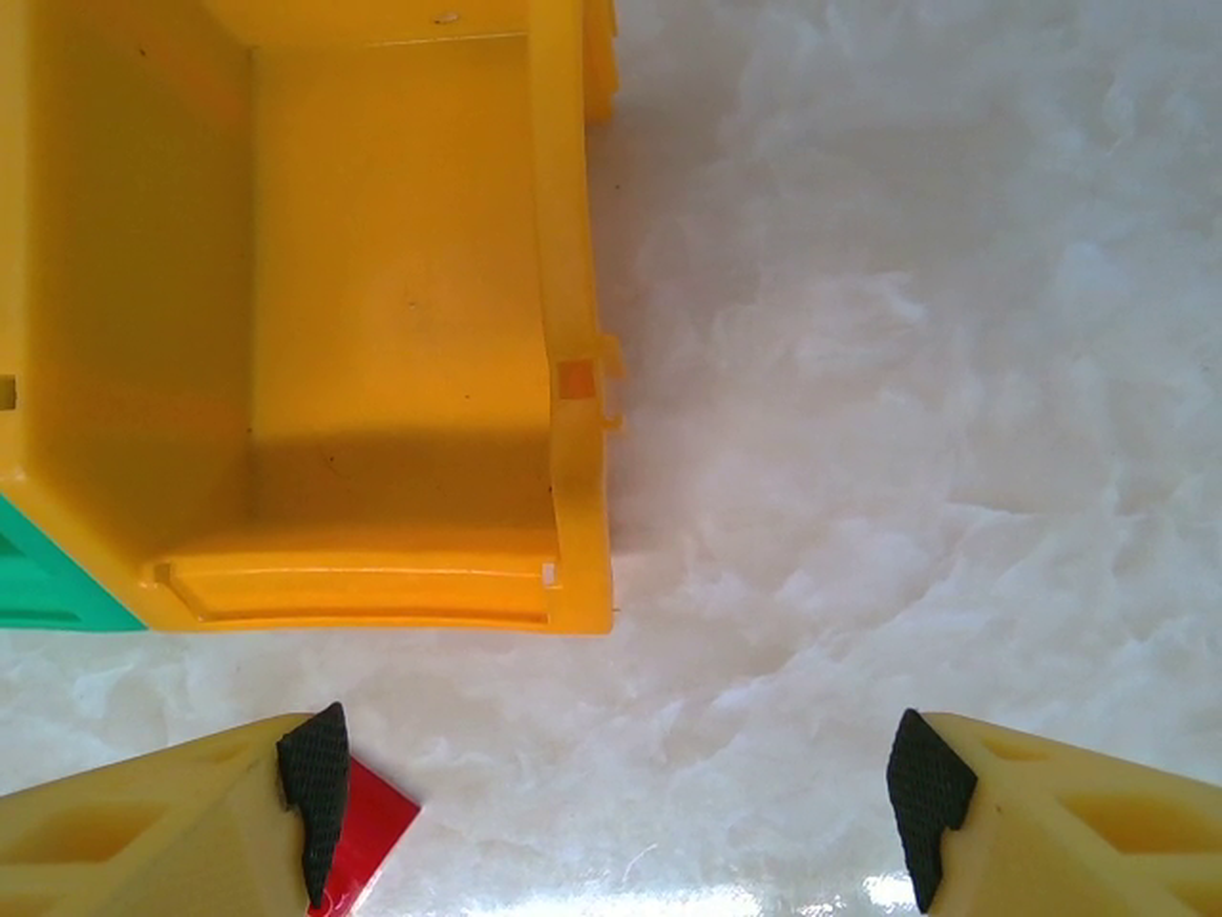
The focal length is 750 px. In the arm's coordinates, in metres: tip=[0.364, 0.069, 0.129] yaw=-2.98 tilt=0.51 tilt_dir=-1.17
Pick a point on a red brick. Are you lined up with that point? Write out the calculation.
Red brick: at (363, 841)
Where the gripper would land: (668, 612)
Offset right in the picture: about -0.083 m
Offset up in the picture: about -0.062 m
Picture right, in the arm's axes = (cos(yaw), sin(yaw)) = (cos(-2.98), sin(-2.98)) = (-0.987, -0.161)
Picture up, in the arm's axes = (-sin(yaw), cos(yaw)) = (0.161, -0.987)
Move = offset right * picture right + offset up * picture up = -0.083 * (-0.987, -0.161) + (-0.062) * (0.161, -0.987) = (0.072, 0.075) m
Target = tip + move = (0.364, 0.069) + (0.072, 0.075) = (0.436, 0.144) m
Length of the move = sqrt(0.072^2 + 0.075^2) = 0.104 m
Lined up (within 0.02 m)? 0.104 >= 0.02, so no
